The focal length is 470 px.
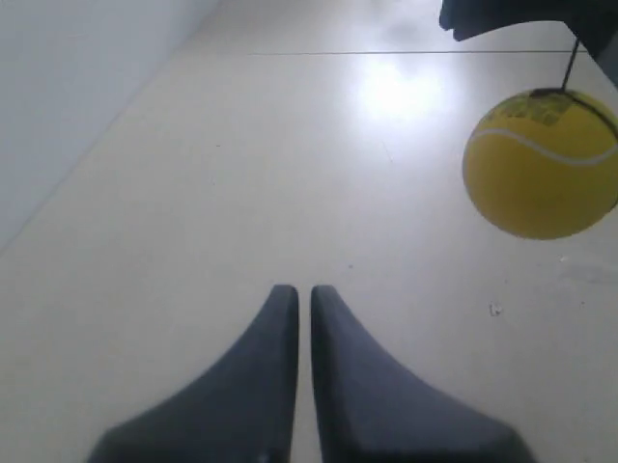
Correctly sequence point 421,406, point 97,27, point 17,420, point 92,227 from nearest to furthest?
1. point 421,406
2. point 17,420
3. point 92,227
4. point 97,27

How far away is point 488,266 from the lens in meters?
0.419

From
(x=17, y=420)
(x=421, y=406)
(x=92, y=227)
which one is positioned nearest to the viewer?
(x=421, y=406)

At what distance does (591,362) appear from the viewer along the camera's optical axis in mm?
344

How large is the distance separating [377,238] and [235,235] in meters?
0.141

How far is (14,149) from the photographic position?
485 millimetres

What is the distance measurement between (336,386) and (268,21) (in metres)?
0.994

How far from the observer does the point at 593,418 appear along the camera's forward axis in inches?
12.35

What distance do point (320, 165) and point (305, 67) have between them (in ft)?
0.948

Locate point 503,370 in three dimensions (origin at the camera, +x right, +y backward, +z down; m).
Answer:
(0.141, -0.344, 0.115)

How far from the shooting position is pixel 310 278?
0.425 metres

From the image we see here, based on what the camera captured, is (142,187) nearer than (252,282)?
No

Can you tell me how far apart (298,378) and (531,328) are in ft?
1.080

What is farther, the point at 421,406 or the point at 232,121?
the point at 232,121

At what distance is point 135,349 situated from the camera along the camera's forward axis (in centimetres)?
38.4

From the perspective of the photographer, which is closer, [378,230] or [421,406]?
[421,406]

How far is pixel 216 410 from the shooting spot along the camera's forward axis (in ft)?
0.200

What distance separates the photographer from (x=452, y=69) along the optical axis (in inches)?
28.71

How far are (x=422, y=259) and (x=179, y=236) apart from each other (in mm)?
240

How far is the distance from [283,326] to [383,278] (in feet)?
1.109

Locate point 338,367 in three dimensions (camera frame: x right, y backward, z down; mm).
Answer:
(5, -75, 25)

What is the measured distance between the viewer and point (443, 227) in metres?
0.463

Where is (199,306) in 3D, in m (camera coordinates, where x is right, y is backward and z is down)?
(-0.093, -0.412, 0.083)
